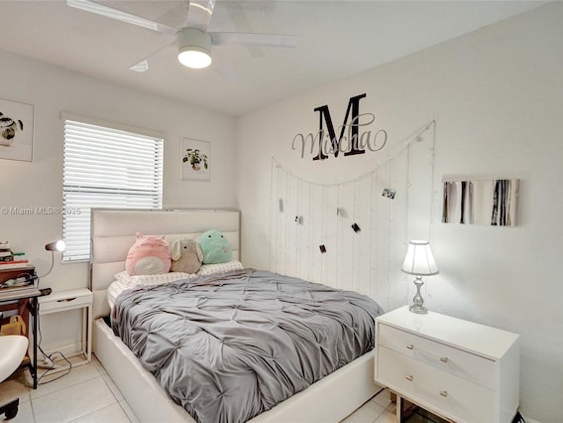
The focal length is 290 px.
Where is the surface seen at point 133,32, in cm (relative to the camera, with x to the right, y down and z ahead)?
(-108, -130, 209)

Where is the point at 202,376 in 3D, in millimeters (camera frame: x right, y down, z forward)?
(-367, 764, 1352)

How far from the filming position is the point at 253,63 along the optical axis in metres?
2.57

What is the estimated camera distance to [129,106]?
10.1 ft

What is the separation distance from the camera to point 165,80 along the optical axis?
2.91 meters

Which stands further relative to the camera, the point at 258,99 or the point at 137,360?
the point at 258,99

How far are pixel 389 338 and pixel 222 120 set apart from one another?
3244 mm

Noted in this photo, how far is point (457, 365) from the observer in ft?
5.46

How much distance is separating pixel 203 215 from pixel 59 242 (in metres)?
1.48

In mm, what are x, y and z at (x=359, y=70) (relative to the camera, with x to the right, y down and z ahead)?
(701, -1281, 2701)

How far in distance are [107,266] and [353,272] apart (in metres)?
2.35

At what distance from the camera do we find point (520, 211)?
194cm

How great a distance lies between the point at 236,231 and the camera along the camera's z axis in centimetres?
393

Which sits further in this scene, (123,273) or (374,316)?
(123,273)

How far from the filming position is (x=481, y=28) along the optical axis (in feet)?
6.85

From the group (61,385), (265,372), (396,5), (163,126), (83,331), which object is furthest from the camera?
(163,126)

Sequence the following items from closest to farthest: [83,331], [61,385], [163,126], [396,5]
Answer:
1. [396,5]
2. [61,385]
3. [83,331]
4. [163,126]

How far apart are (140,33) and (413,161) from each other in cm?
230

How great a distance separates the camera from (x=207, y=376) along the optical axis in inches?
53.0

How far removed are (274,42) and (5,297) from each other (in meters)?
2.55

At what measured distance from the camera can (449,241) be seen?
222 centimetres

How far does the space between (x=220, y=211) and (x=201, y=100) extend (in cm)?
136

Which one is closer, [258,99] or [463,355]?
[463,355]
